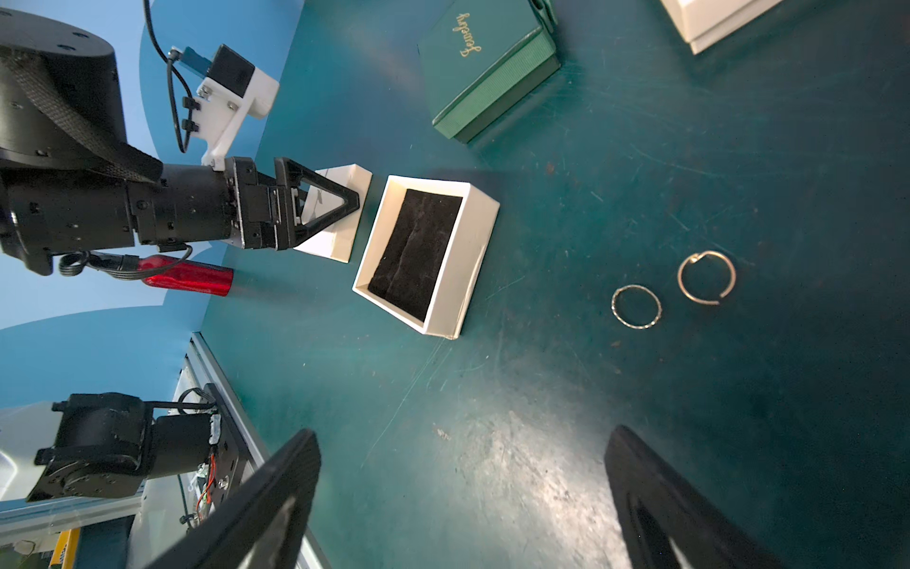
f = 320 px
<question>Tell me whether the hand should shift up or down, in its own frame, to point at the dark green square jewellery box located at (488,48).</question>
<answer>Move the gripper up.</answer>
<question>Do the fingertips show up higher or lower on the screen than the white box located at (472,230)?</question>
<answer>In the image, the fingertips appear lower than the white box located at (472,230).</answer>
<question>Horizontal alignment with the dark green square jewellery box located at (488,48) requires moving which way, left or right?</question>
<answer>Should be right.</answer>
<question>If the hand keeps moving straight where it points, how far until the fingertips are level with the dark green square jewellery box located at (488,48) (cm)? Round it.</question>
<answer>Close to 17 cm.</answer>
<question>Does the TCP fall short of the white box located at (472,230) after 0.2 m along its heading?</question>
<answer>nope</answer>
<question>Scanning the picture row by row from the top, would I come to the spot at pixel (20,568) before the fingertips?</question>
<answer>Nope.</answer>
